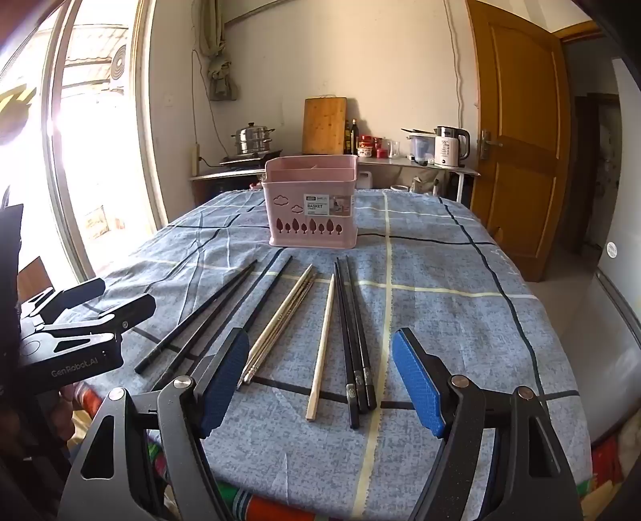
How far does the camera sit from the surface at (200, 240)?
44.9 cm
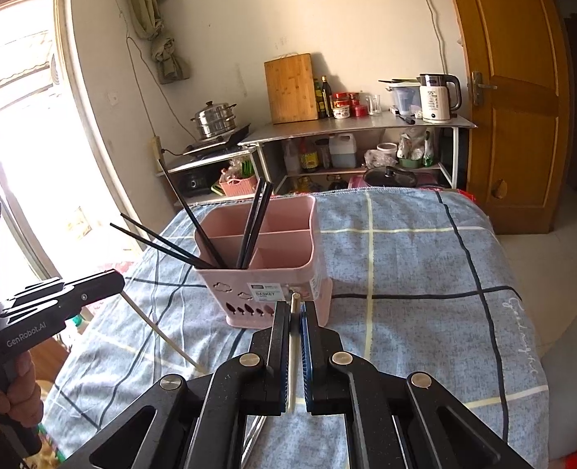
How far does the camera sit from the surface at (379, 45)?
112.4 cm
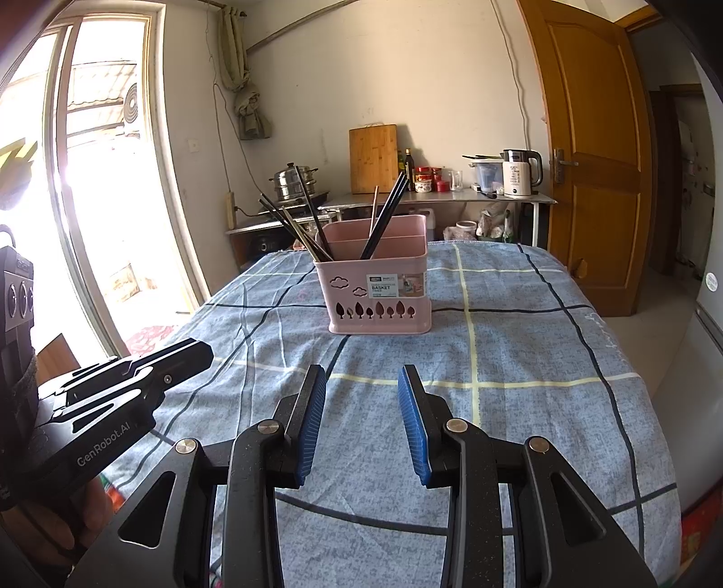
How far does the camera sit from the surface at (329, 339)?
38.4 cm
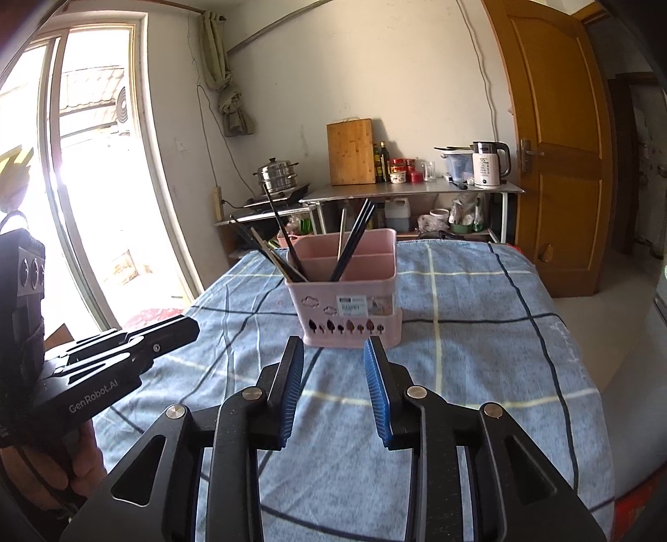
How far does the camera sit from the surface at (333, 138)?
152.8 cm
